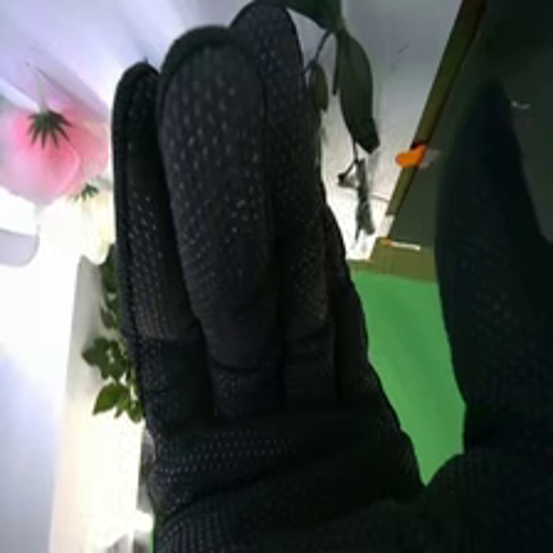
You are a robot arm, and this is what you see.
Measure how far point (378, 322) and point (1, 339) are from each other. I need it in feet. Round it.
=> I'd say 10 ft.
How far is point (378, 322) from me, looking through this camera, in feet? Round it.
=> Roughly 4 ft from the viewpoint.
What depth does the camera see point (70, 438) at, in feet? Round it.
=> Point (70, 438) sits about 8 ft away.
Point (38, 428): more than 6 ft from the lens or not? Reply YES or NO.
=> YES.
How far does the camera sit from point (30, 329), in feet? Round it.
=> That's 8 ft.
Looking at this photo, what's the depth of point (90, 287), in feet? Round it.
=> 8 ft or so.
